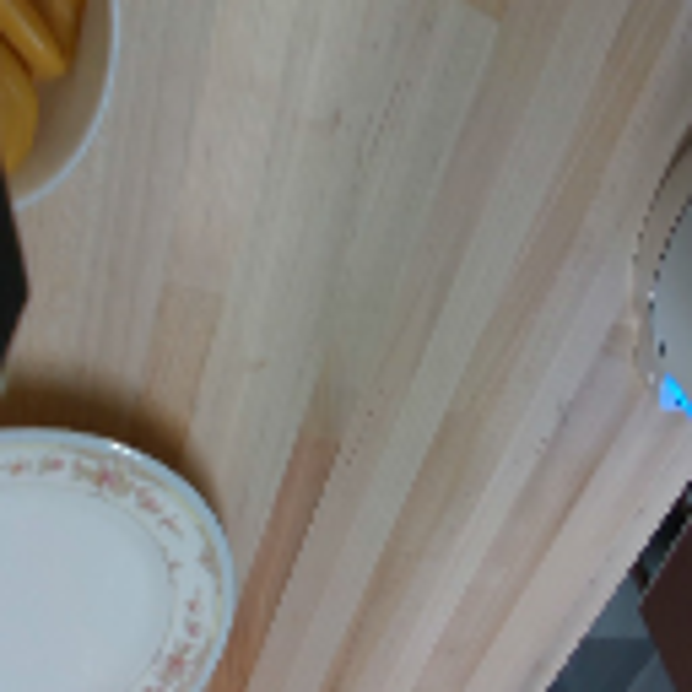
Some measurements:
Distance from camera to the bowl at <62, 121>: does it exceed 30 cm?
No.

How far away from the viewer does the point at <483, 602> sit, in cm? No need to be exact.
About 52 cm.

Depth reading at the point at <175, 294>, in cm? No need to be exact.
About 34 cm.

Calculate the distance from the bowl at <62, 121> to the point at <629, 191>. Measure in cm. No need to be exact.
About 29 cm.

What distance is the point at <202, 45> from the camera at, in cm? No need to be exact.
About 29 cm.

